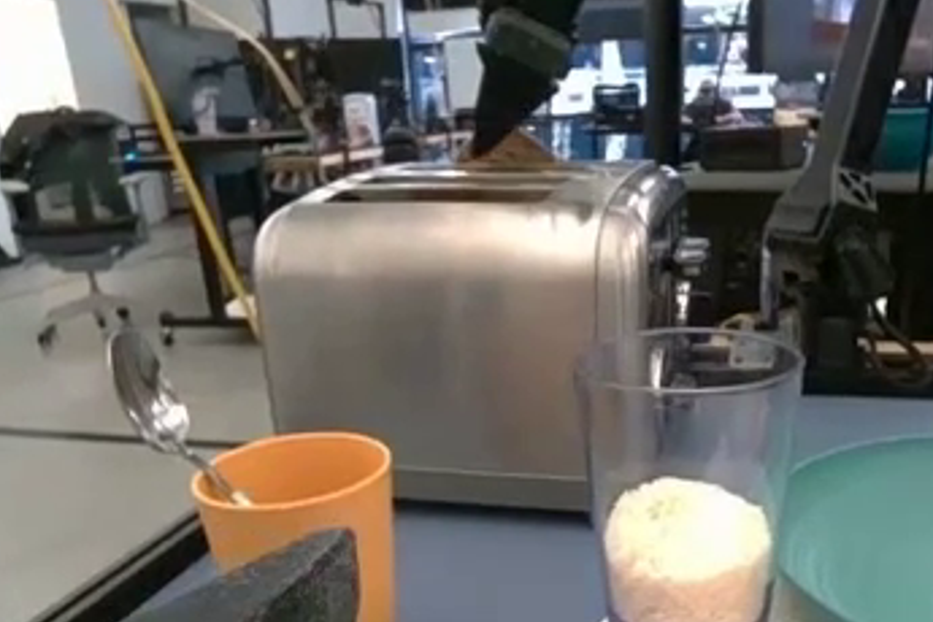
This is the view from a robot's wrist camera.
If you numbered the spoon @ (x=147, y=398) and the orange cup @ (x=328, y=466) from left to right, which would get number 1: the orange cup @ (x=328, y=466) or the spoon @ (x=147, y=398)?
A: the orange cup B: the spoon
B
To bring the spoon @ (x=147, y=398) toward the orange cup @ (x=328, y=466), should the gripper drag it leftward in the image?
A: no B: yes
A
